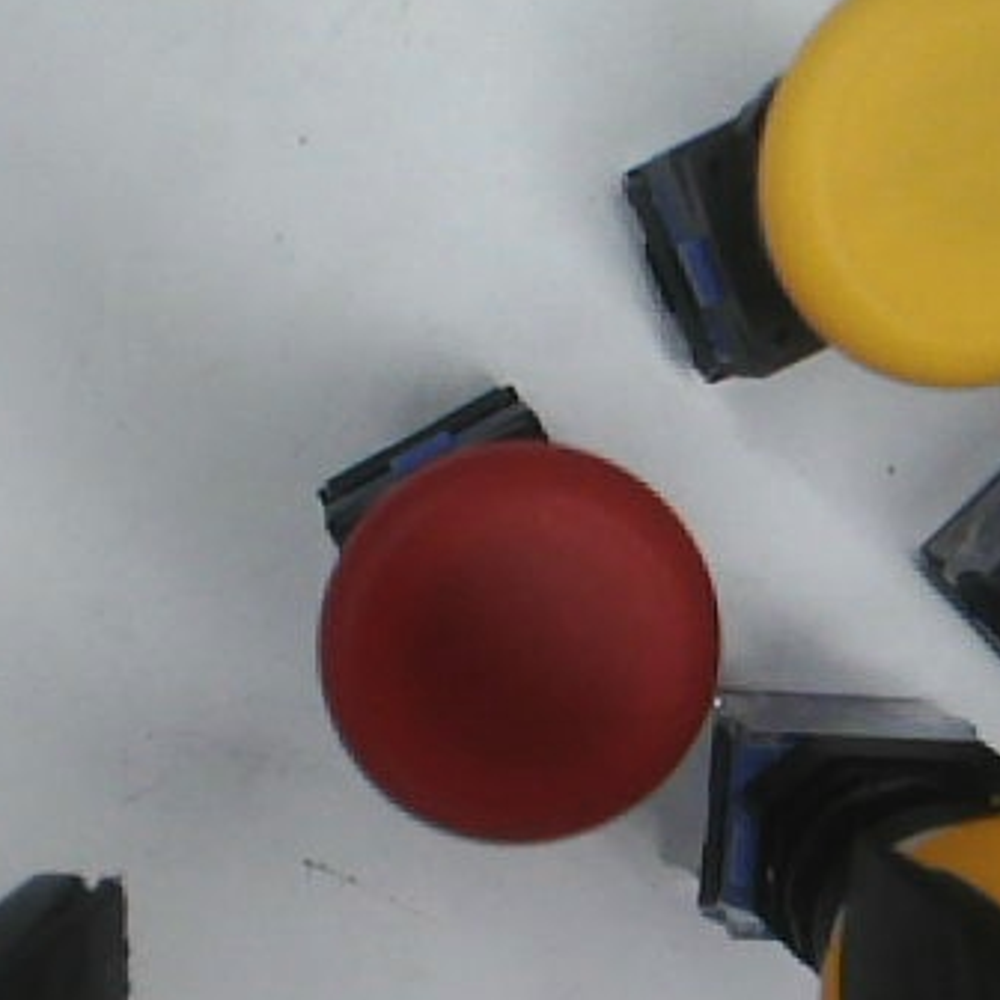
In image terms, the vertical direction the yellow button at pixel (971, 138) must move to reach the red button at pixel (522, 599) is down.
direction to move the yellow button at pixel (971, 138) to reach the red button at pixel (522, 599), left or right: left
